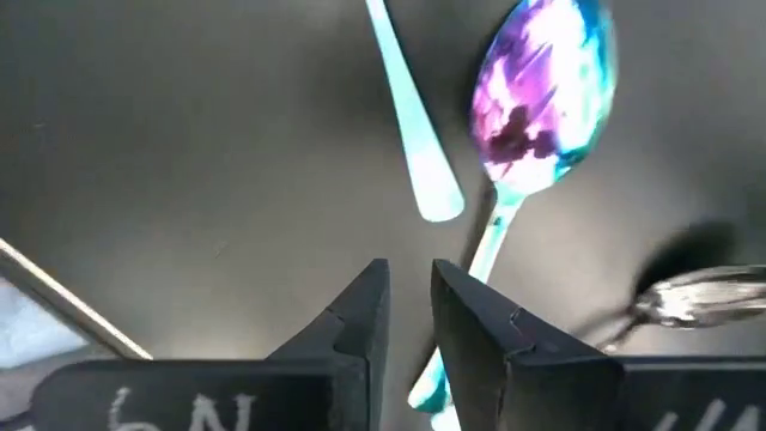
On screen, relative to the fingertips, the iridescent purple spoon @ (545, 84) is higher.
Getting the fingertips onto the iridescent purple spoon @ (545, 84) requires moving 4.4 centimetres to the right, 5.0 centimetres up and 4.0 centimetres forward.
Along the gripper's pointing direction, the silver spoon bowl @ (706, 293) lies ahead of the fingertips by 4.1 centimetres.
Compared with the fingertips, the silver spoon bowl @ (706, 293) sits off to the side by 12.3 centimetres to the right.
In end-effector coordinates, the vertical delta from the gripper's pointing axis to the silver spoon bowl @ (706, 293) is 3.1 centimetres down.
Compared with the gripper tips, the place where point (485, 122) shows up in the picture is higher.
